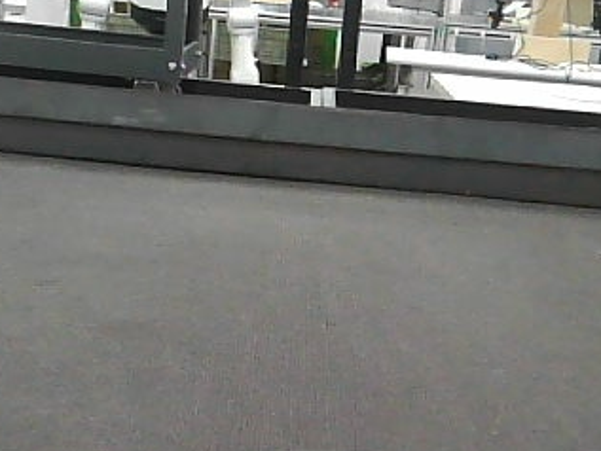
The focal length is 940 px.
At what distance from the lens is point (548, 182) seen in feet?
3.310

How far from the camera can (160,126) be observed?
1009 mm

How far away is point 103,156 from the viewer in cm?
102.0

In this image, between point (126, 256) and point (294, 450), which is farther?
point (126, 256)

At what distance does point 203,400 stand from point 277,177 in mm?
542

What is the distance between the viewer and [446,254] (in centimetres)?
80.1

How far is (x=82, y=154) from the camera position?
1.020 meters

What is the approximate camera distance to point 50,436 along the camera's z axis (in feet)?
1.464

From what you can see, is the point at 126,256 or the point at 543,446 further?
the point at 126,256

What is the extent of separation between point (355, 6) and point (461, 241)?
1.375 metres

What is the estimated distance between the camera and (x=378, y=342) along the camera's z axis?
60.5cm

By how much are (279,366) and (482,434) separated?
0.406 ft

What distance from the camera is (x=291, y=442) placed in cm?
46.7

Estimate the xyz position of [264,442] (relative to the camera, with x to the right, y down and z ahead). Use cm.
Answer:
(-1.8, 10.8, 46.3)

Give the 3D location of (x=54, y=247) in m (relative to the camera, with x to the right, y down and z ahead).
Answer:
(-0.193, 0.017, 0.728)

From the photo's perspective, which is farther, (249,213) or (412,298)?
(249,213)

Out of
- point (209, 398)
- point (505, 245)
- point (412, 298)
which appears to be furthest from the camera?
point (505, 245)

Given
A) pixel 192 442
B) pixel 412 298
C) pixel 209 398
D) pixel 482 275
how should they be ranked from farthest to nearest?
1. pixel 482 275
2. pixel 412 298
3. pixel 209 398
4. pixel 192 442

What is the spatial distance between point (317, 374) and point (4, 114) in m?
0.608

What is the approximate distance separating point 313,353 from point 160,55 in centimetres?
123.6

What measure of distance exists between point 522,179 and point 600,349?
40.6 centimetres

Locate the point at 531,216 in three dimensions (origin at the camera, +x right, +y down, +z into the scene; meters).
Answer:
(0.229, -0.008, 0.955)

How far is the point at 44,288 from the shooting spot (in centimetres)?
63.6
